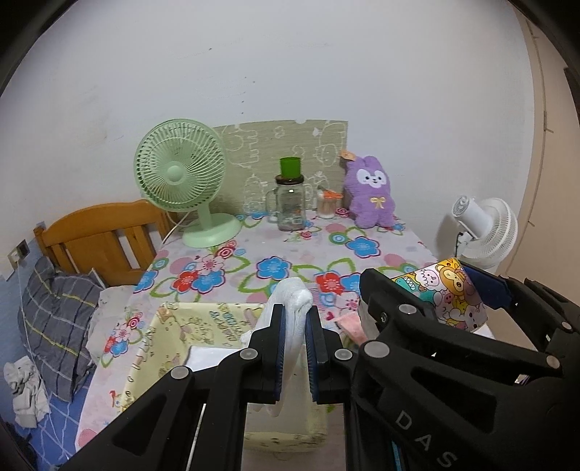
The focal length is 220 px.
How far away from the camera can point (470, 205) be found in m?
0.549

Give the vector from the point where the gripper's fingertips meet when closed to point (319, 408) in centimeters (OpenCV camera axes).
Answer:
(2.2, 9.1, 1.7)

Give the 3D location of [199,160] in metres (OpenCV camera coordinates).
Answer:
(-0.184, -0.184, 0.387)

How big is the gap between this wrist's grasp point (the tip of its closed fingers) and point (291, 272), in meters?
0.312

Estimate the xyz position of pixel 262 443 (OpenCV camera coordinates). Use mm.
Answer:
(-23, 147, 125)

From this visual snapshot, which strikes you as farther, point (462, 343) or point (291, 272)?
point (291, 272)

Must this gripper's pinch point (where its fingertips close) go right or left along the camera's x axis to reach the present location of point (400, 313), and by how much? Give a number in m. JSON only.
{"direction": "right", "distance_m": 0.039}

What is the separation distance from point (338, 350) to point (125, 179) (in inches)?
31.95

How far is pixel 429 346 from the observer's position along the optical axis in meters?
0.060

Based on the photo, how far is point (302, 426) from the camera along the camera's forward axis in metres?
0.198

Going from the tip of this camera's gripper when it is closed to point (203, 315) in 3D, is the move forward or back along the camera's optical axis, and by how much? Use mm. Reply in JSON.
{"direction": "forward", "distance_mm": 120}

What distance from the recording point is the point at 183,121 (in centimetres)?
34.0

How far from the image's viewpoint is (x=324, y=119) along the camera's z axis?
55.0 cm

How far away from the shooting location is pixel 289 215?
1.820 ft

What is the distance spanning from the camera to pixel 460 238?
63.0 cm

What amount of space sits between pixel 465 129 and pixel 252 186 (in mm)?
826

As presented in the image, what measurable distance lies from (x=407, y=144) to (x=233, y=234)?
61.2 cm

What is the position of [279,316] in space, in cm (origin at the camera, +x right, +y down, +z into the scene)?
(-0.6, 2.9, 10.0)

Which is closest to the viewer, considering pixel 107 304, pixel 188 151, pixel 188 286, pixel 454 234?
pixel 188 151

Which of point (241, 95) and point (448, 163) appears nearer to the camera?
point (241, 95)

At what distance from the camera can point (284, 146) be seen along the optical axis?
0.590m

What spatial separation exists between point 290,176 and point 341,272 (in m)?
0.257

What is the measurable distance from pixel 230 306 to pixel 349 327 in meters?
0.177

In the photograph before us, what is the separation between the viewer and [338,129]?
568mm

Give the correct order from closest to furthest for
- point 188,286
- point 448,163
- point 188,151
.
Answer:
point 188,151, point 188,286, point 448,163

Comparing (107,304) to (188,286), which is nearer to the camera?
(188,286)

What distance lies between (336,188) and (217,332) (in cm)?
56.1
